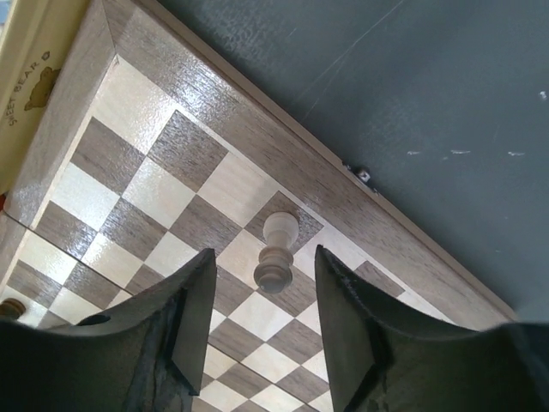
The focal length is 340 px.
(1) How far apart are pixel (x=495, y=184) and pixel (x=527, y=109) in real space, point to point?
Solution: 39 millimetres
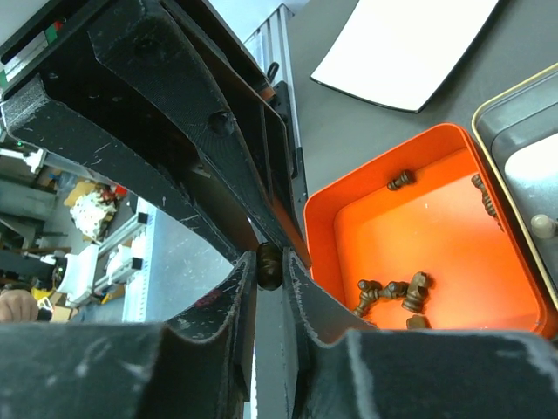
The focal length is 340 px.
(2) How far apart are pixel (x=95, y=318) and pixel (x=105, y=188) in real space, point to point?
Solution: 3094 millimetres
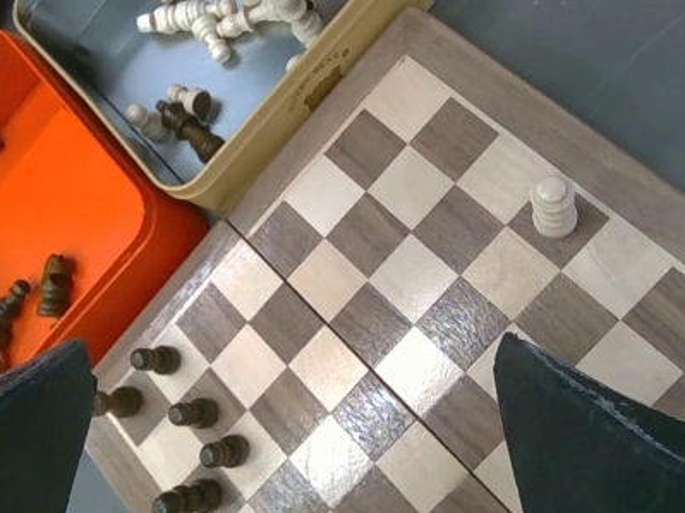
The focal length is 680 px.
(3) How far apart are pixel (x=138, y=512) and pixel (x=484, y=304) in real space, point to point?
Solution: 203 millimetres
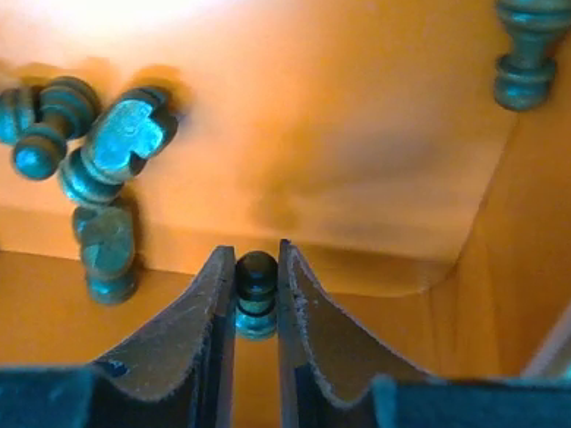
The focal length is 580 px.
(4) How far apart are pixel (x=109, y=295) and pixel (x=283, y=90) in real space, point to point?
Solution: 87 millimetres
